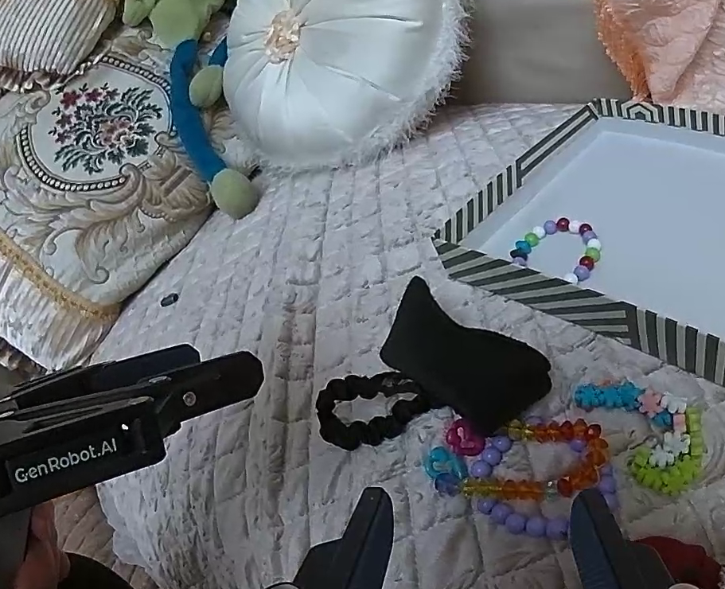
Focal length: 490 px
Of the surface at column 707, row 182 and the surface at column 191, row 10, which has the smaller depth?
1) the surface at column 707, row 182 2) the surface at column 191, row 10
1

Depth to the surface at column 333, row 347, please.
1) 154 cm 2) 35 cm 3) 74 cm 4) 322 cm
2

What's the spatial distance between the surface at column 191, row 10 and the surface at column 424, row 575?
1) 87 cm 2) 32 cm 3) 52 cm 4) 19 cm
1

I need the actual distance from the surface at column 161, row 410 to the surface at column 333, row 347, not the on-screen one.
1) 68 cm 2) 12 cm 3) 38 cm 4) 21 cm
4

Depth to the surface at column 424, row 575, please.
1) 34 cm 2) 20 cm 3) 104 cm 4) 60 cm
2

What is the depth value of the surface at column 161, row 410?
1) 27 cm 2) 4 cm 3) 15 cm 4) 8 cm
3

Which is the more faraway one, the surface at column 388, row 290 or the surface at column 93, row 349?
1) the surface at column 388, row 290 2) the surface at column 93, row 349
2

